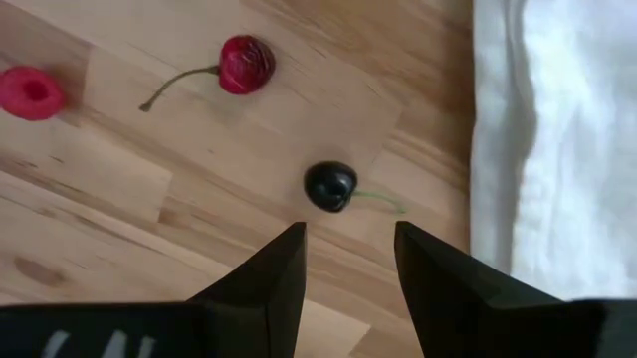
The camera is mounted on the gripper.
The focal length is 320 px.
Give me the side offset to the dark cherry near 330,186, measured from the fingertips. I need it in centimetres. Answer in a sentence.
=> To line the gripper up with the dark cherry near 330,186, it needs to move 0.8 centimetres to the left.
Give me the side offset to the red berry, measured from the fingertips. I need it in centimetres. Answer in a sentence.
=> To line the gripper up with the red berry, it needs to move 13.5 centimetres to the left.
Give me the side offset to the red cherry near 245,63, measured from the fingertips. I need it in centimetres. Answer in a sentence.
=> To line the gripper up with the red cherry near 245,63, it needs to move 4.2 centimetres to the left.
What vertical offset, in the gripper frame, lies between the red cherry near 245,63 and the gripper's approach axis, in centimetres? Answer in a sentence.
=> The up/down offset of the red cherry near 245,63 from the tool axis, in the tool frame, is 5.4 centimetres up.
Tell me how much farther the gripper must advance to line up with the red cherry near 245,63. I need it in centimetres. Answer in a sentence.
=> The approach depth from the fingertips to the red cherry near 245,63 is about 4.0 centimetres.
